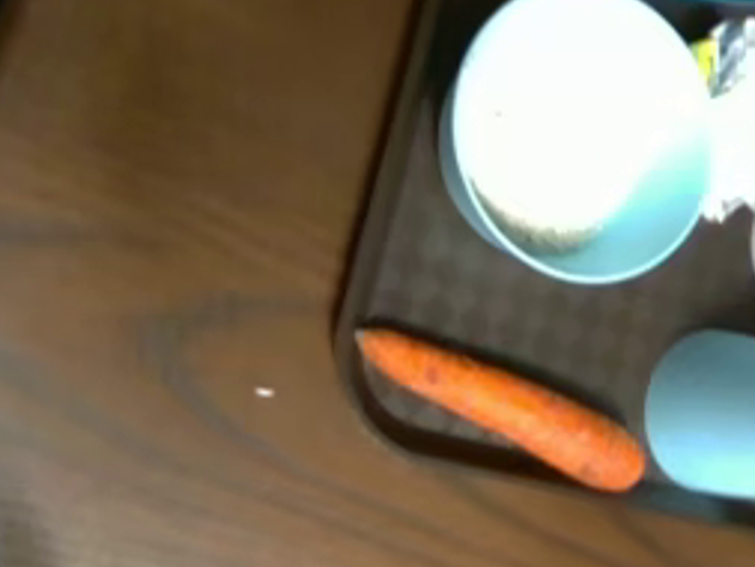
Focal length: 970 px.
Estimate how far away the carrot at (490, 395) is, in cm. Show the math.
Real size ~ 13.2 cm
Edges: (364, 327), (640, 475)
Size in the image = sqrt((640 - 364)**2 + (475 - 327)**2) = 313 px
Depth = focal length * real size / size in the image = 970 * 13.2 / 313 = 40.9 cm
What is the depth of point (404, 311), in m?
0.397
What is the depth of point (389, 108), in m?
0.400
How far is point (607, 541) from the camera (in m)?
0.432
